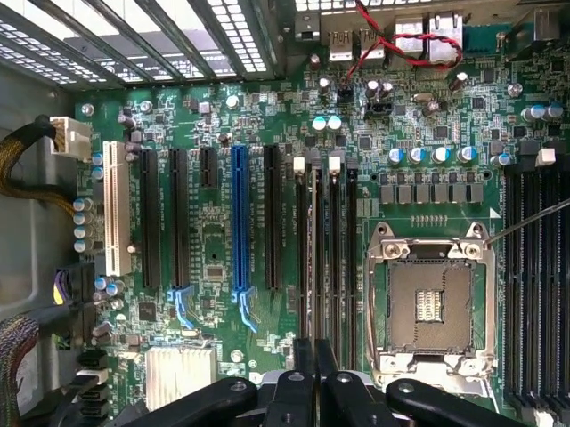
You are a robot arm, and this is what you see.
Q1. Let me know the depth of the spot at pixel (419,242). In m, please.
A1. 0.213 m.

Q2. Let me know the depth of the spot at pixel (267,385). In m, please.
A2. 0.101 m.

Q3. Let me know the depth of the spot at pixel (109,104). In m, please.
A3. 0.235 m.

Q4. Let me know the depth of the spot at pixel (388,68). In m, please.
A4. 0.211 m.

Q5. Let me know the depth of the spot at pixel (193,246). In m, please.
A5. 0.232 m.

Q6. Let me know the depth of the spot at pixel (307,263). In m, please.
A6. 0.220 m.

